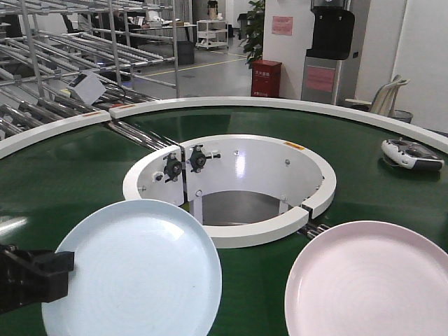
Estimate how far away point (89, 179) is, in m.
1.088
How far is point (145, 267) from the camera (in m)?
0.388
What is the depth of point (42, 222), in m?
0.885
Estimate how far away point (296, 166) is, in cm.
121.0
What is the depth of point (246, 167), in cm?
134.4
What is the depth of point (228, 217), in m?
2.242
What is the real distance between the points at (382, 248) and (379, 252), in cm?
0.5
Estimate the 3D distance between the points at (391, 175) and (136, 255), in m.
0.996
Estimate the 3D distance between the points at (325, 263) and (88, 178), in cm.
89.2
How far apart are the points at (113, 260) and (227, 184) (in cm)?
98.8
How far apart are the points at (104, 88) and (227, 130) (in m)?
0.922
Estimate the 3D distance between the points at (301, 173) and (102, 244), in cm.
89.2
